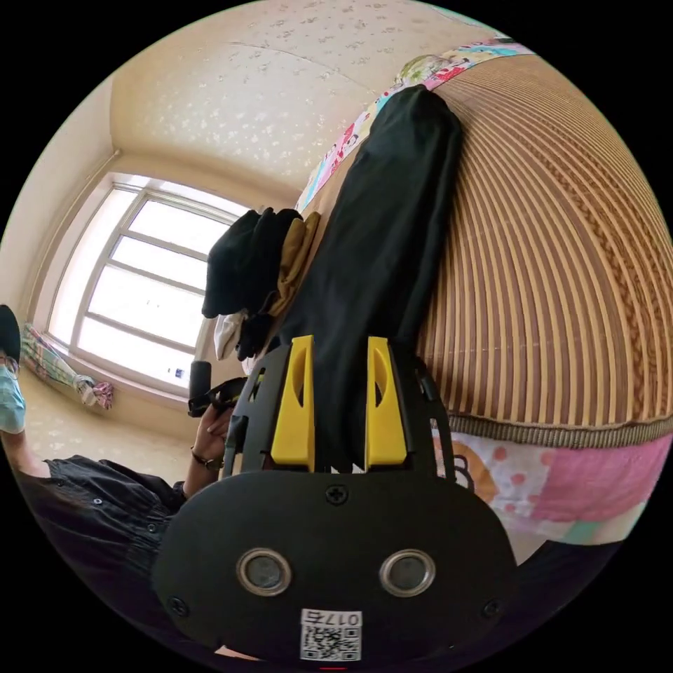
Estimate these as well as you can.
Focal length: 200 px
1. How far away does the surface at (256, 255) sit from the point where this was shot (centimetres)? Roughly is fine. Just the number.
47
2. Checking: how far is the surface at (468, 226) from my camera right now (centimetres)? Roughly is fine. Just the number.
13
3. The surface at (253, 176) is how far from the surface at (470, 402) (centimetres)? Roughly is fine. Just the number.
228
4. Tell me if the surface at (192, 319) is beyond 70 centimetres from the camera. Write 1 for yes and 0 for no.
1
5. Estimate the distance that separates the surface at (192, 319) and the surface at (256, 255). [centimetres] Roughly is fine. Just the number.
147
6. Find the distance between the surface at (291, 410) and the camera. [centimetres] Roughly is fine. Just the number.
8
